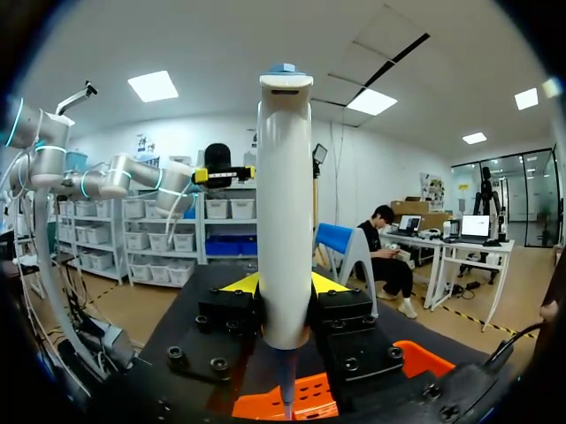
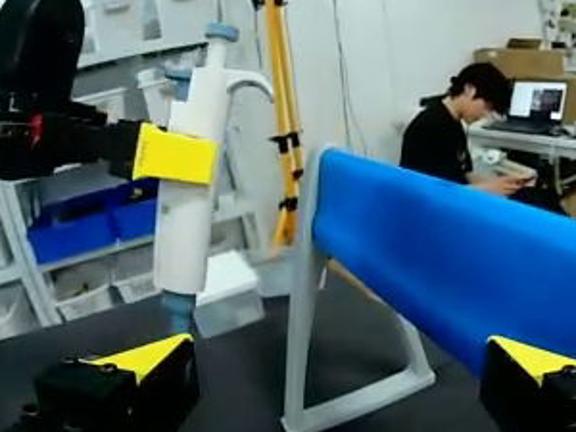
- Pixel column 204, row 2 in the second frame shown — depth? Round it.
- about 5 feet
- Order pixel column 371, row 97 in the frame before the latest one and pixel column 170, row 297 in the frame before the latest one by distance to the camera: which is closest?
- pixel column 170, row 297 in the frame before the latest one
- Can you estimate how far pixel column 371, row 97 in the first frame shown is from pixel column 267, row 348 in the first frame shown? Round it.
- about 9 feet
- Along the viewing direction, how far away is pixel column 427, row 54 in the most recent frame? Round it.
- about 9 feet
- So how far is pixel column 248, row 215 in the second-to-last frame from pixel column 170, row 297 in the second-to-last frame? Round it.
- about 5 feet
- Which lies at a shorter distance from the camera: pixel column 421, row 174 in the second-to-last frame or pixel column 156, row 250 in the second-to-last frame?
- pixel column 156, row 250 in the second-to-last frame
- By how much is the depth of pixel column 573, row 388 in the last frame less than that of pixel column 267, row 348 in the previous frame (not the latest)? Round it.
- 1 foot
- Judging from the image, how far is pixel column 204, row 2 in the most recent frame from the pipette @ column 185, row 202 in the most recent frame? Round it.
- about 6 feet
